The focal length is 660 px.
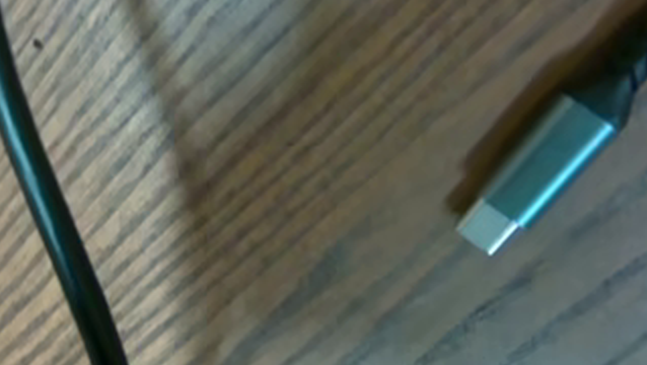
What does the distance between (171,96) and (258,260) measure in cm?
3.6

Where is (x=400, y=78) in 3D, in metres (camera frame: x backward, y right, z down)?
(-0.119, 0.012, -0.018)

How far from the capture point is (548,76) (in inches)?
4.58

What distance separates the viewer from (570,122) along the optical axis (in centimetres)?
11.3

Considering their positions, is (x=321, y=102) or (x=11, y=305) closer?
(x=321, y=102)

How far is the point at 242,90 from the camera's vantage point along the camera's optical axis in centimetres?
12.2

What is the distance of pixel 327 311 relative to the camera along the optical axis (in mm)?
133

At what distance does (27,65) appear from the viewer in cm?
12.5

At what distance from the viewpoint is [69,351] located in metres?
0.143

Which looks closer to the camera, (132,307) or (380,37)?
(380,37)

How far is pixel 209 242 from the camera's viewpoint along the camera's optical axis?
13.1 centimetres

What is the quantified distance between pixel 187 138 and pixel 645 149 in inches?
3.06

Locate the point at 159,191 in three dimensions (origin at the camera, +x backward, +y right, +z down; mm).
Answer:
(-129, -33, 2)

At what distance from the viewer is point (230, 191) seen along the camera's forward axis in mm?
128

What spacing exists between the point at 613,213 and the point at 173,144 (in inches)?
3.09

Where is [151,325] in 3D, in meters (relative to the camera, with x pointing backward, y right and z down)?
(-0.138, -0.038, 0.031)

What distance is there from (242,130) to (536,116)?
0.050 m

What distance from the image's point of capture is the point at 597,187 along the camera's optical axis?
0.120 meters

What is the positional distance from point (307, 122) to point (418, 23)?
0.025 metres

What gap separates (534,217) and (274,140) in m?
0.046

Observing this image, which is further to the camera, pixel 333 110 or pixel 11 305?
pixel 11 305
